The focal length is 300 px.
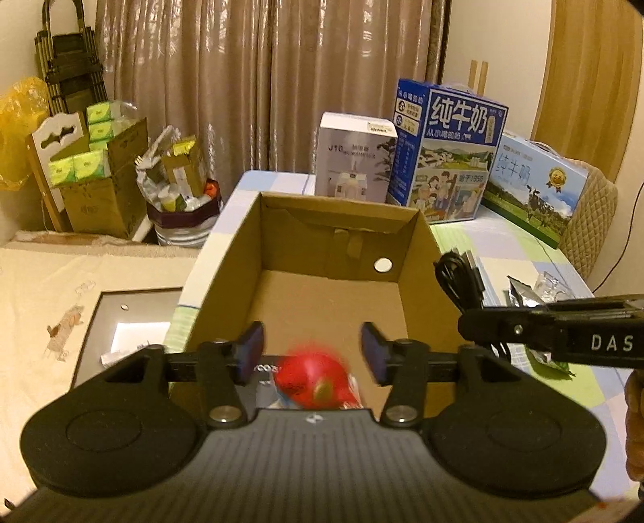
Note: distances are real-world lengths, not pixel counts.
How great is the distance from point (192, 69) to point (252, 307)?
1.46m

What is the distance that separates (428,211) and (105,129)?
4.154 feet

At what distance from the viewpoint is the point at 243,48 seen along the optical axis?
1205 millimetres

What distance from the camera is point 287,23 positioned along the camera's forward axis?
1.11 meters

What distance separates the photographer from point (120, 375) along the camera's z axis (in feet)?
0.23

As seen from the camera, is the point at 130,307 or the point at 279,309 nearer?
the point at 279,309

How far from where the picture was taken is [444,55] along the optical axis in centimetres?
114.0

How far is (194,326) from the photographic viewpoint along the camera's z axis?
198 mm

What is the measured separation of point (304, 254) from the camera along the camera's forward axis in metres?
0.42

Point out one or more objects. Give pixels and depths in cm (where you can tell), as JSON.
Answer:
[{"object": "red toy", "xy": [314, 380]}, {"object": "box", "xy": [418, 257], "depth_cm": 36.0}]

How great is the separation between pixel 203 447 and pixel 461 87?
1.36 meters

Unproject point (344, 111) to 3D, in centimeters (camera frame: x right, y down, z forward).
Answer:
(15.7, -73.6, 141.1)

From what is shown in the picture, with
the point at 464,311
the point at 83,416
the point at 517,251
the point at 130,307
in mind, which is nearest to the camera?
the point at 83,416

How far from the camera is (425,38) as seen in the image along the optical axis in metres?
1.08

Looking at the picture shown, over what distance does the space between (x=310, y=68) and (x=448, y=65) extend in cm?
67.9

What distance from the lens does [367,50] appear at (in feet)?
3.93

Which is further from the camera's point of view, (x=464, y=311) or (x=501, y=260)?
(x=501, y=260)

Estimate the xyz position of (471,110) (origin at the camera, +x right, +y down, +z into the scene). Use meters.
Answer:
(0.289, -0.266, 0.450)
